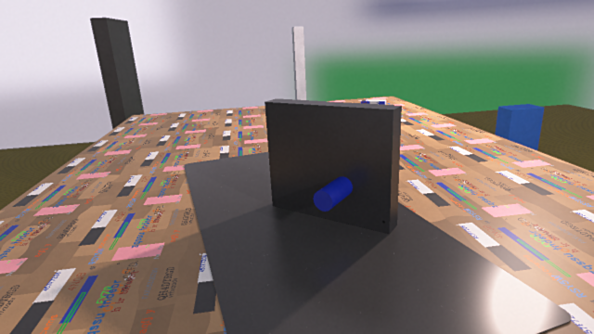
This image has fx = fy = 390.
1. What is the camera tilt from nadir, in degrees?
71°.
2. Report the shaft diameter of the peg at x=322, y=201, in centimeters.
3 cm.
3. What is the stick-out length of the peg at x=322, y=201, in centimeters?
5 cm.
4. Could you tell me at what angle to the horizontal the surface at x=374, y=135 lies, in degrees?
90°.
